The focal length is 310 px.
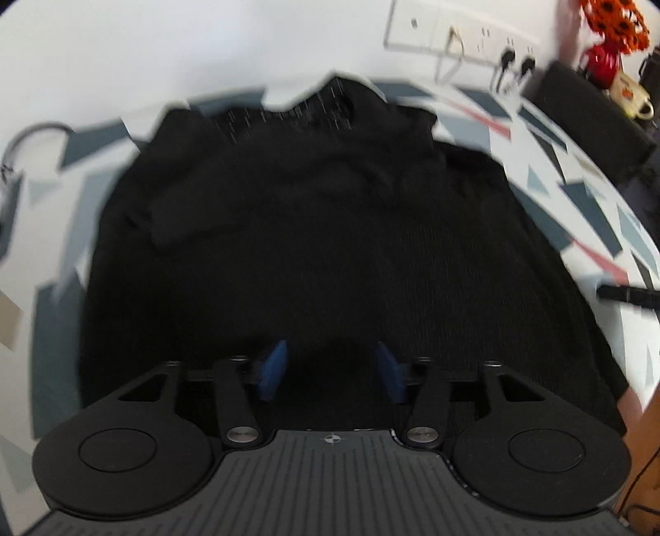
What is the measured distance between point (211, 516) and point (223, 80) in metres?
0.44

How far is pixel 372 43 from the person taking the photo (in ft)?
1.20

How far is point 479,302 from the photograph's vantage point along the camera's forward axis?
20.6 cm

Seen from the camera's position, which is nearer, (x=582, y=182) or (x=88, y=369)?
(x=88, y=369)

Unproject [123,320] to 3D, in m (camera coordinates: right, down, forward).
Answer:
(-0.137, 0.032, 0.169)

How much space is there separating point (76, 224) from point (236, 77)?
10.81 inches

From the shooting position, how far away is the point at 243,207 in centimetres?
23.1

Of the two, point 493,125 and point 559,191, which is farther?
point 493,125

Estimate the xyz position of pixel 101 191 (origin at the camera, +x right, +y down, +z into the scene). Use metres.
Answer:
(-0.227, -0.080, 0.235)

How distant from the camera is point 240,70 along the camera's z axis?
334 millimetres

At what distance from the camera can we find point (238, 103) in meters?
0.33

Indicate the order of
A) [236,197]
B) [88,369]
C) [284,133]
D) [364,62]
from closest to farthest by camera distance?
[88,369] < [236,197] < [284,133] < [364,62]

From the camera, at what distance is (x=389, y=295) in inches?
8.00

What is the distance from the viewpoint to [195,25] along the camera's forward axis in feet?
0.84

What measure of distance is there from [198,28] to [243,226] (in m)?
0.28

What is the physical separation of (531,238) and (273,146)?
0.26 meters

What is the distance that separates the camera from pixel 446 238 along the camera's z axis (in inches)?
9.21

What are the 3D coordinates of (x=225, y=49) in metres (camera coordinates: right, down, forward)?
(-0.135, -0.286, 0.300)

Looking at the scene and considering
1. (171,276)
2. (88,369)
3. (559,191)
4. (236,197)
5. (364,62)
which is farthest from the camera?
(364,62)

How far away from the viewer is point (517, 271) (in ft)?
0.74

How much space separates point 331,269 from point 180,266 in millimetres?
107

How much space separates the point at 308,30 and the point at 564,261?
1.392ft

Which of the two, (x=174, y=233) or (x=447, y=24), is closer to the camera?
(x=174, y=233)
